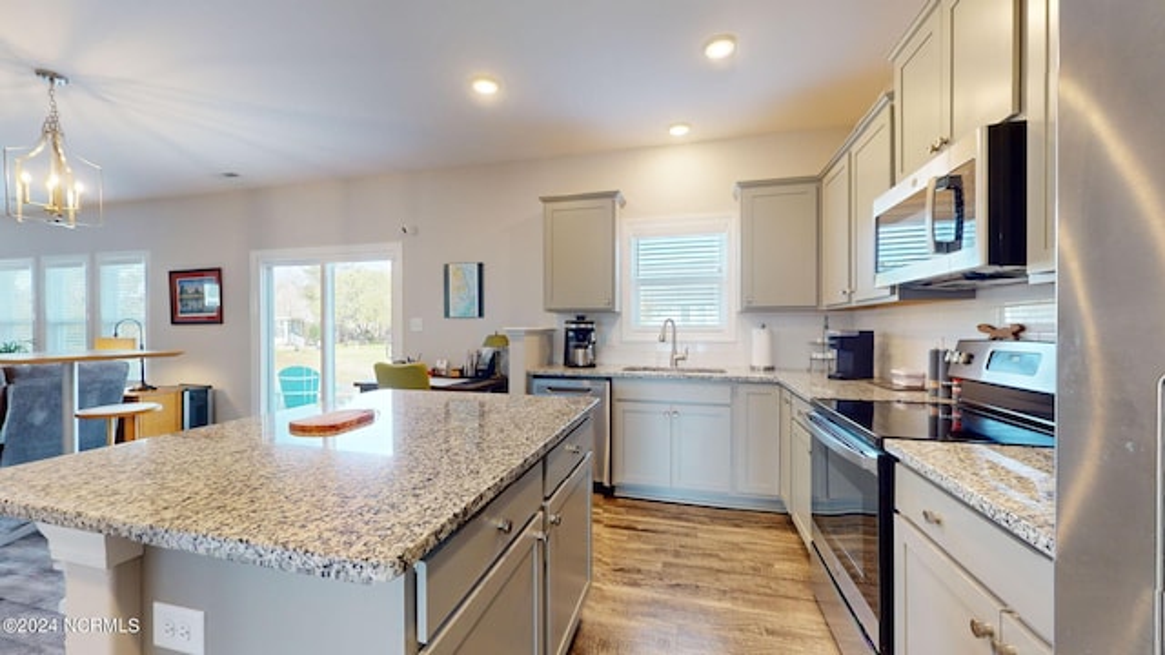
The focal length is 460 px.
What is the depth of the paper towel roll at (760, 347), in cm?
345.7
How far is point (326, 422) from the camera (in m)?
1.446
